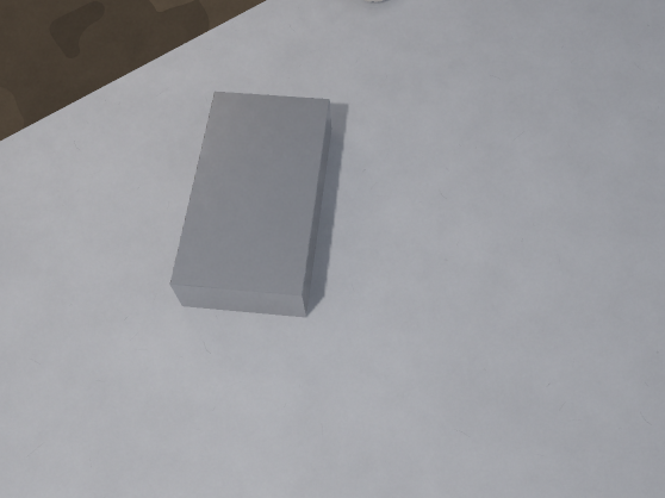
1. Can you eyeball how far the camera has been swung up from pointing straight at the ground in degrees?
about 26°
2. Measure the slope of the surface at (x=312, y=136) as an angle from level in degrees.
about 0°
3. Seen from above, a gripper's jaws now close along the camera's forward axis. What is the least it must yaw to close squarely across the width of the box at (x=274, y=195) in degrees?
about 84°
